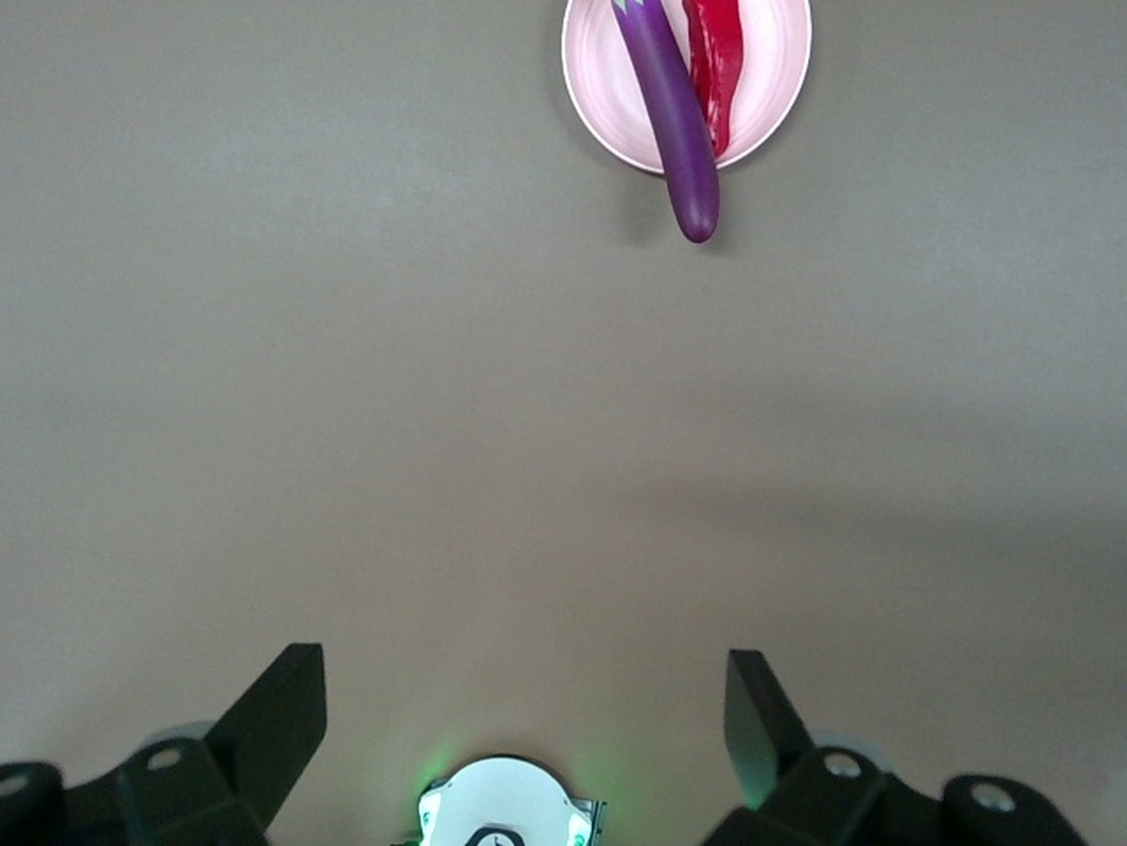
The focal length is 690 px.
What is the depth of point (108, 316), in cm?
64.4
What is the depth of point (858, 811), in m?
0.094
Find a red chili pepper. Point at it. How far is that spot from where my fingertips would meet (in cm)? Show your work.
Where the fingertips would meet: pixel (526, 688), depth: about 16.4 cm
Red chili pepper: pixel (707, 66), depth: about 53.4 cm
Forward = object depth - fingertip depth = 53.4 - 16.4 = 37.0 cm
Right of the fingertips: about 11.9 cm
Down from the fingertips: about -34.9 cm
Straight-line distance = sqrt(forward^2 + right^2 + down^2) = sqrt(37.0^2 + 11.9^2 + (-34.9)^2) = 52.2 cm
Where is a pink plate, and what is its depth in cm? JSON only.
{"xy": [601, 78], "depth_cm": 56.9}
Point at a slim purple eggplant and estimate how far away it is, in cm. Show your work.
Pixel: (652, 44)
Edges: (652, 122), (700, 108)
Span in pixels = sqrt((700 - 652)^2 + (122 - 108)^2) = 50 px
True span: about 3.7 cm
Depth = focal length * true span / span in pixels = 690 * 3.7 / 50 = 51.1 cm
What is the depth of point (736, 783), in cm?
72.5
